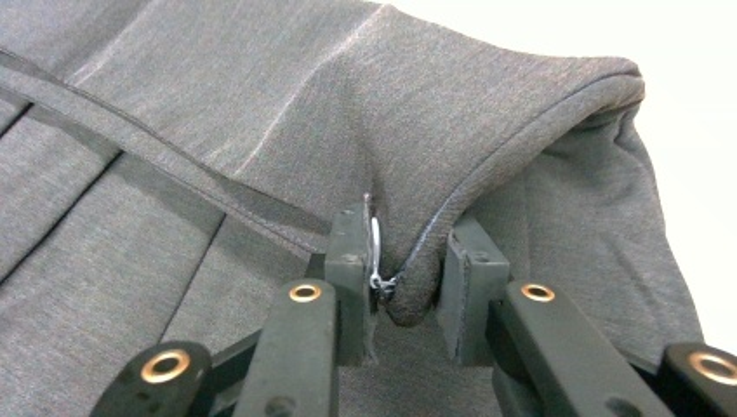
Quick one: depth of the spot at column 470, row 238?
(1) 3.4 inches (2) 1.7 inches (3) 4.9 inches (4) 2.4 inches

1

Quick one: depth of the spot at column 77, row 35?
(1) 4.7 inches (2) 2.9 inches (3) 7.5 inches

3

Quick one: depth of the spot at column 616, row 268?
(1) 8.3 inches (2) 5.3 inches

2

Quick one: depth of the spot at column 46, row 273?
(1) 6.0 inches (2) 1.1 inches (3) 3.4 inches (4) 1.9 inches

1

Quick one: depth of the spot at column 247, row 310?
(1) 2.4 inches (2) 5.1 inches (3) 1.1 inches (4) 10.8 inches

2

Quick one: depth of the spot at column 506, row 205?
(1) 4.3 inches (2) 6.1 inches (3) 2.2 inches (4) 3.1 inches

2

